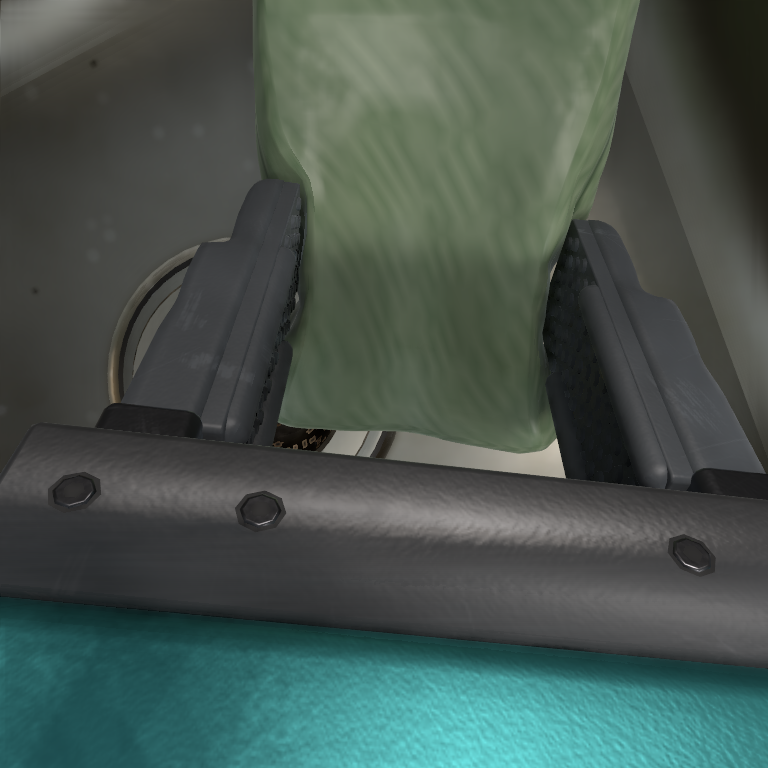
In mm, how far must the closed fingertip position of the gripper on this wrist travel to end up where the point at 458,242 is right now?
9

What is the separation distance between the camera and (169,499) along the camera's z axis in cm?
6.2

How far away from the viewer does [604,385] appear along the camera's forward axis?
0.112 metres

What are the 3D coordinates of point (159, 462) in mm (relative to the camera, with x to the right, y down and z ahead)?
(-23, 8, 65)

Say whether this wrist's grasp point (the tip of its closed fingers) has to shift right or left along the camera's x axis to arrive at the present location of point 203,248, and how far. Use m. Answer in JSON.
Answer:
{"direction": "left", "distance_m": 0.042}

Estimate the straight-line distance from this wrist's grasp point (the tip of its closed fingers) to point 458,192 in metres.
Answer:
0.016

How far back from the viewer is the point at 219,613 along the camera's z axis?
0.055 meters

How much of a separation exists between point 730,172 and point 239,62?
0.175 meters

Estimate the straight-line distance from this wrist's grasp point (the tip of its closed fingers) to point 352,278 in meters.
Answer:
0.020

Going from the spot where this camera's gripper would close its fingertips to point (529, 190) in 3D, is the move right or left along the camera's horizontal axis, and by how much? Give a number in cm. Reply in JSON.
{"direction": "right", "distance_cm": 2.0}

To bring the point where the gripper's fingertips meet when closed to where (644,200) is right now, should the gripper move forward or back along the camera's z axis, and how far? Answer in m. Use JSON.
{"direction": "forward", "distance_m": 0.081}

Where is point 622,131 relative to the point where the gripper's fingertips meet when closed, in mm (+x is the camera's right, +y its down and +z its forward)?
(74, -59, 77)

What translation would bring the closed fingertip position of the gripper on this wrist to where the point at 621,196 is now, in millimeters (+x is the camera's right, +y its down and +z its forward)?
(75, -37, 81)

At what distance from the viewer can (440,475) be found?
0.225 feet

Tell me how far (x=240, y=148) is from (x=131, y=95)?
0.043 meters

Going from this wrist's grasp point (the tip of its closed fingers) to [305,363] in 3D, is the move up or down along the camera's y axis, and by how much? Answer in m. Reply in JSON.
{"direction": "down", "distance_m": 0.026}

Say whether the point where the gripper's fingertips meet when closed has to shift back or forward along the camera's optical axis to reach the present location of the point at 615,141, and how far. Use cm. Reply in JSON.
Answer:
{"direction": "forward", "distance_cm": 7.8}

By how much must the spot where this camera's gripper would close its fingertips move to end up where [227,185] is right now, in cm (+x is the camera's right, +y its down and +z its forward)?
(-6.7, -4.3, 8.6)

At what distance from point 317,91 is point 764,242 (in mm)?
170

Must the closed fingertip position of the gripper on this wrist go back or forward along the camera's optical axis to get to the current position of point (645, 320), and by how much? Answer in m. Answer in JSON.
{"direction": "back", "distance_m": 0.037}
